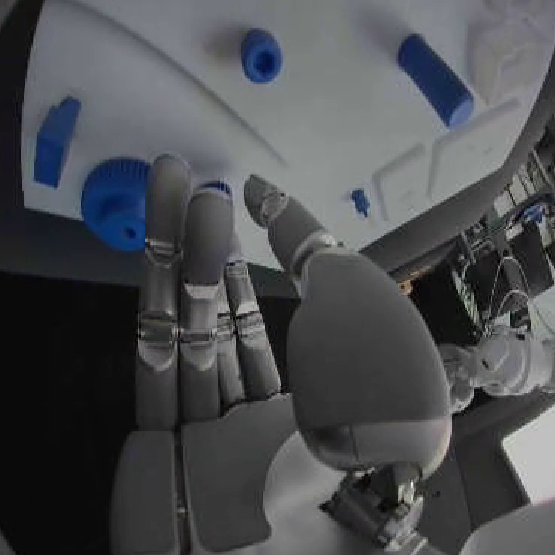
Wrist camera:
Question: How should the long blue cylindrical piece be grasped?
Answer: Across its sides, with a gentle grip.

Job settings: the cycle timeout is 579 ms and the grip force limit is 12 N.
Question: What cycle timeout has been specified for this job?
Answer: The specified cycle timeout is 579 ms.

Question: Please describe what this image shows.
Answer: A grey robotic hand with jointed fingers reaches towards a white surface on which several blue parts, including a toothed wheel and a cylindrical piece, are laid out.

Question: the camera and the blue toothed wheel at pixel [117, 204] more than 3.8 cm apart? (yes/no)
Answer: Yes.

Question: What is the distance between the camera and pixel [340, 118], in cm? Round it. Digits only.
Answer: 10

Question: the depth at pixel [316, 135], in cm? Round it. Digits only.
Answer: 11

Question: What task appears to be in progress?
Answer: The robotic hand appears to be reaching for one of the blue parts on the white surface.

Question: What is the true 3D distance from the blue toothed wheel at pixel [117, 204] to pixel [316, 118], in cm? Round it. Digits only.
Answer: 12

